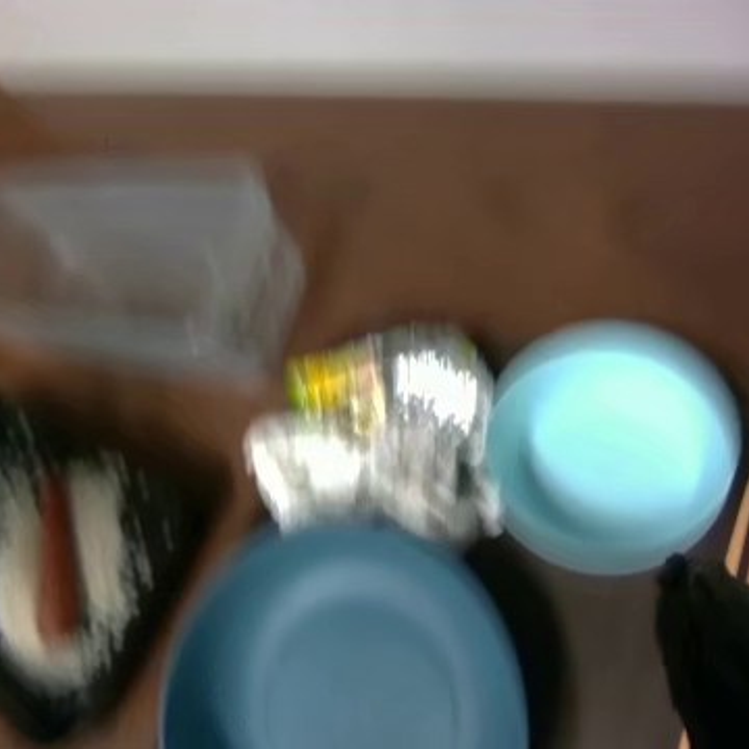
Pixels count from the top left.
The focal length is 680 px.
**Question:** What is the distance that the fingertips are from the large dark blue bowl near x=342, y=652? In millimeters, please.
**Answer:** 327mm

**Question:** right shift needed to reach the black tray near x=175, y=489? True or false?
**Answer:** false

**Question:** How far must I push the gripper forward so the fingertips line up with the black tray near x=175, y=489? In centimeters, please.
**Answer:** 33.5cm

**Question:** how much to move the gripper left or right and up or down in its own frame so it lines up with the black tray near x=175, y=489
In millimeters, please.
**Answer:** left: 99mm; down: 208mm

